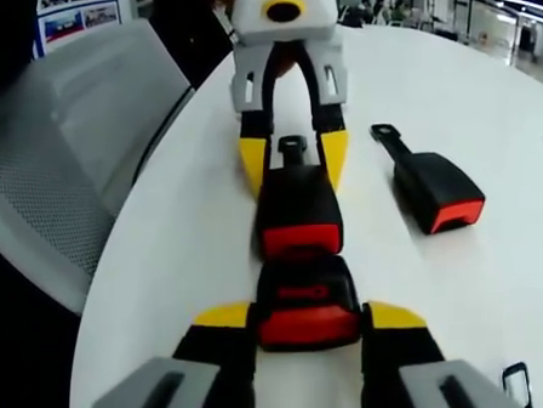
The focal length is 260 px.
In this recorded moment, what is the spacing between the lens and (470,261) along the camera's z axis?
5.20 inches

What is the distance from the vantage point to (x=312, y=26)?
0.483ft

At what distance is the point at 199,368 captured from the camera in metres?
0.061

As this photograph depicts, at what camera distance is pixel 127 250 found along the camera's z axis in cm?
18.4

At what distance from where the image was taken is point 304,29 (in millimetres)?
153

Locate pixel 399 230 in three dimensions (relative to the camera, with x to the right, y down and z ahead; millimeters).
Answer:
(89, 19, 164)

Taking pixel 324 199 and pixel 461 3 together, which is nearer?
pixel 324 199

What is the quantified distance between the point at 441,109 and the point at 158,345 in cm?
41.9

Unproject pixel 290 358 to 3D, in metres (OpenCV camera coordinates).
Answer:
(0.008, 0.081, 0.116)

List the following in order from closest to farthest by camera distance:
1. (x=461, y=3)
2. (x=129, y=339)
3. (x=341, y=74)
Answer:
(x=129, y=339) → (x=341, y=74) → (x=461, y=3)

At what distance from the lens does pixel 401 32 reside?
3.391 feet

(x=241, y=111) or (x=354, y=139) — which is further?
(x=354, y=139)

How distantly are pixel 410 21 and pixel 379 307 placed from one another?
6447mm

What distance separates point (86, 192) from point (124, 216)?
9.2cm

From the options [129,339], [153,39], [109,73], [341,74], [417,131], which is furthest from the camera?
[153,39]

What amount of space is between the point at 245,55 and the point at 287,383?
22.4 cm

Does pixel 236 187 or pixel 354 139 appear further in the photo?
pixel 354 139

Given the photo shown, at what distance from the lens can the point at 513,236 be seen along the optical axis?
5.28 inches

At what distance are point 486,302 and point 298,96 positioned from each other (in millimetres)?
349

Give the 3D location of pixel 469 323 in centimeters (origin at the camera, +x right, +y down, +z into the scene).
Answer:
(11.3, 7.3, 10.4)

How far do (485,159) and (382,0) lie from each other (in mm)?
6488

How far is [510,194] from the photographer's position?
16.3 centimetres

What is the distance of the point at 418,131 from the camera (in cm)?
25.4
